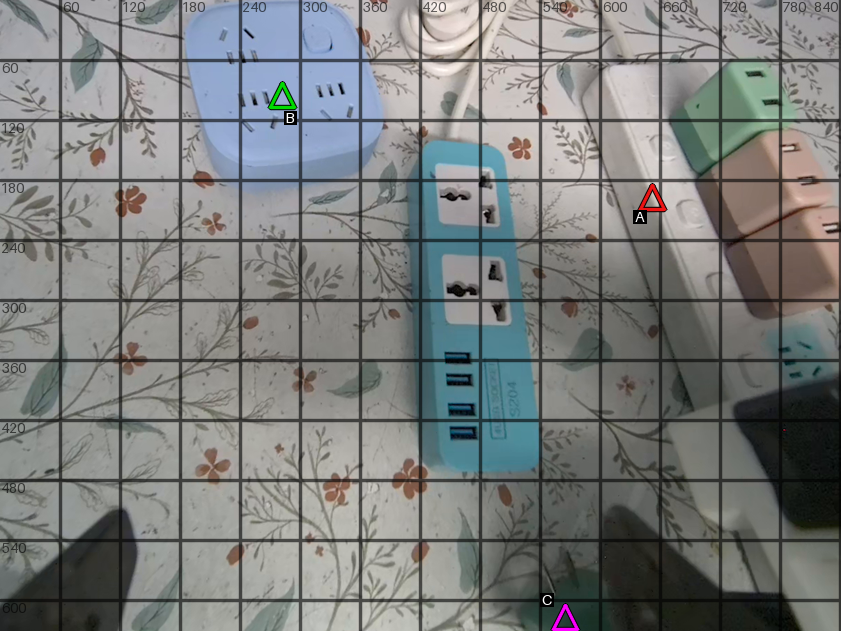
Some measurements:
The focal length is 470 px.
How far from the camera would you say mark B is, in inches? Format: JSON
{"value_in": 9.8}
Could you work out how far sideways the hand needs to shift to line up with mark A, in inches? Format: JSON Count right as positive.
{"right_in": 6.7}
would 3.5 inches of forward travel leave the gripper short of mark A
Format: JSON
{"value": true}
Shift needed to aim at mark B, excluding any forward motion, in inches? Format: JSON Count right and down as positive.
{"right_in": -1.6, "down_in": -2.1}
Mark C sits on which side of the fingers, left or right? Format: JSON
{"value": "right"}
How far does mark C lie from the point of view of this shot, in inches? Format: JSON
{"value_in": 7.9}
